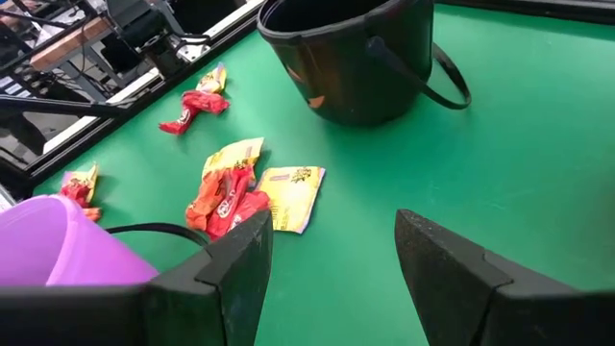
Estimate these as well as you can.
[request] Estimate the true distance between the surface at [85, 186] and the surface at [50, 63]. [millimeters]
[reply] about 1553 mm
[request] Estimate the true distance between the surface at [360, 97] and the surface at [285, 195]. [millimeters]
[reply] about 124 mm
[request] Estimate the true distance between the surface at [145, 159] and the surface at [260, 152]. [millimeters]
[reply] about 225 mm
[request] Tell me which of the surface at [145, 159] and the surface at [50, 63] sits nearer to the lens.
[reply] the surface at [145, 159]
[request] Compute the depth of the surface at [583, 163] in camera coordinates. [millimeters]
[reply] about 241 mm
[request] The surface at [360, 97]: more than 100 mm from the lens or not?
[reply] yep
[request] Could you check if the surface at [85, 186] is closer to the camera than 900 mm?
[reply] yep
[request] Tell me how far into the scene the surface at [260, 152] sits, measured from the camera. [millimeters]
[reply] about 400 mm
